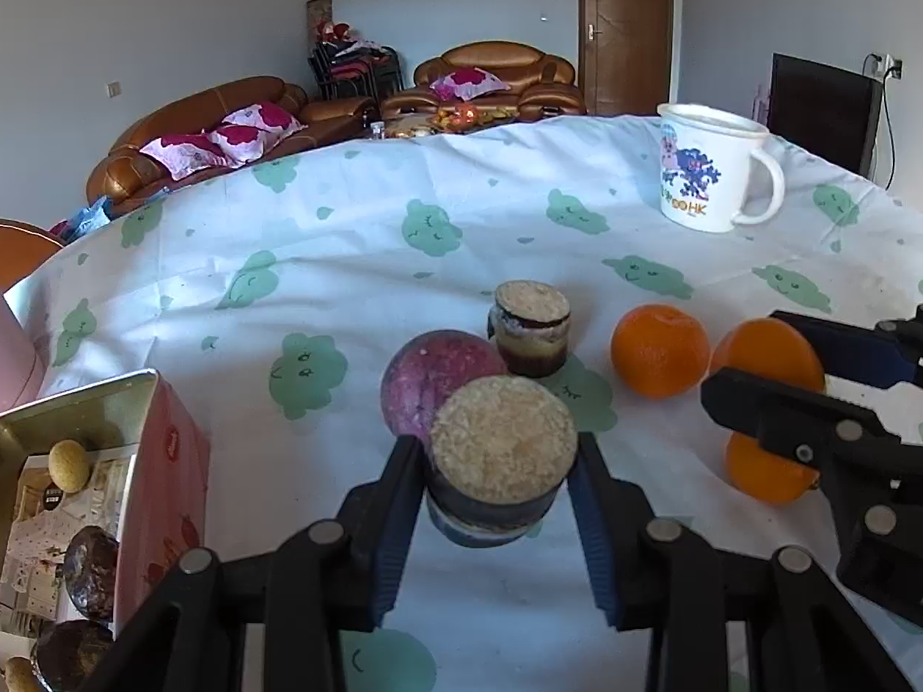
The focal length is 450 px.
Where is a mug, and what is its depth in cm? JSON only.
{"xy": [709, 147], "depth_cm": 29.6}
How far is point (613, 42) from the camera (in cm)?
341.4
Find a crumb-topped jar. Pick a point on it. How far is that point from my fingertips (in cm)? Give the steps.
Where the fingertips would meet: pixel (494, 449), depth ≈ 13.1 cm
Crumb-topped jar: pixel (530, 312), depth ≈ 20.0 cm
Ahead = object depth − fingertip depth = 20.0 − 13.1 = 6.9 cm
Right of the fingertips ≈ 1.6 cm
Down from the fingertips ≈ -4.4 cm
Total distance = √(ahead² + right² + down²) = √(6.9² + 1.6² + (-4.4)²) = 8.3 cm
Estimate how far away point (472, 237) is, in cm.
33.2
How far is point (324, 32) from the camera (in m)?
3.264
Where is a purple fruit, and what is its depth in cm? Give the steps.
Pixel: (436, 362)
Edge pixels: (384, 420), (479, 337)
Size in the image = √((479 − 384)² + (420 − 337)²) = 126 px
Actual size ≈ 4.7 cm
Distance = focal length × actual size ÷ size in the image = 450 × 4.7 ÷ 126 = 16.8 cm
